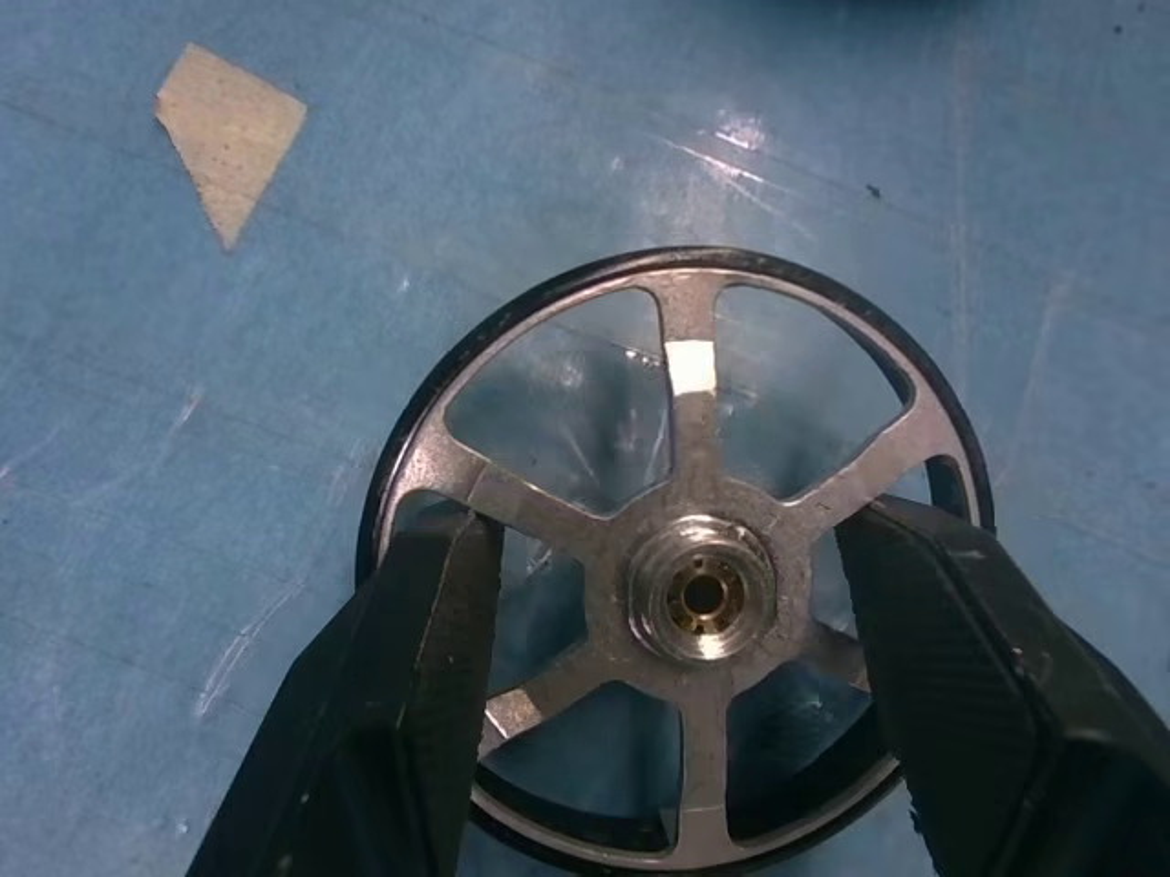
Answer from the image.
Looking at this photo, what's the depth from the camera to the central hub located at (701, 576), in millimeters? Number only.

88

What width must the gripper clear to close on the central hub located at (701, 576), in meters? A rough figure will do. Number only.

0.02

